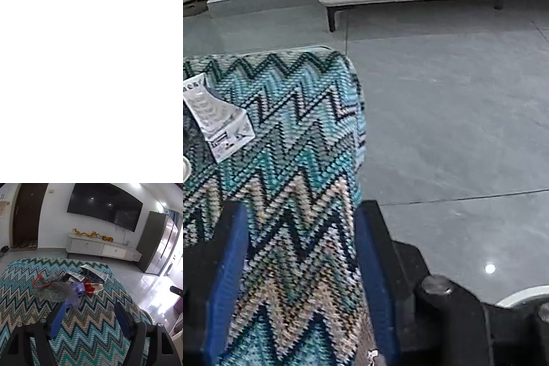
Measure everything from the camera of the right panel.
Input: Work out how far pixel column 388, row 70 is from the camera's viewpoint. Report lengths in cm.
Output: Maybe 128.5 centimetres.
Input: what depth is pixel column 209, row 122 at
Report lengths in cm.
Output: Approximately 37.0 centimetres.
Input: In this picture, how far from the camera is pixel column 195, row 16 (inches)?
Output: About 70.5 inches from the camera.
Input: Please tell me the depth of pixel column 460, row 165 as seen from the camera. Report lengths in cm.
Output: Approximately 98.9 centimetres.
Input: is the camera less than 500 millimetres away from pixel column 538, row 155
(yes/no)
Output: no
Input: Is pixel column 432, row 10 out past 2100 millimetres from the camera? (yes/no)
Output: no
